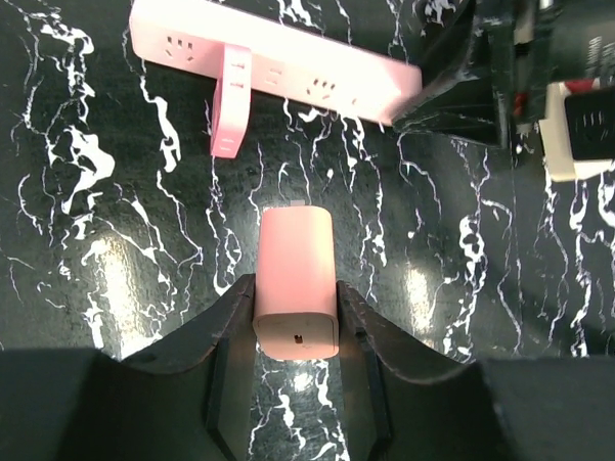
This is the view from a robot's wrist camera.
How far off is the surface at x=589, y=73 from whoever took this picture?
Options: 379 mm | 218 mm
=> 218 mm
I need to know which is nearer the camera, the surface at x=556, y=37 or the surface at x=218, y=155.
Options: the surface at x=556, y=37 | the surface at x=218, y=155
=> the surface at x=556, y=37
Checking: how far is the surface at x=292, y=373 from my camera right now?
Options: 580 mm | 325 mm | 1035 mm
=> 325 mm
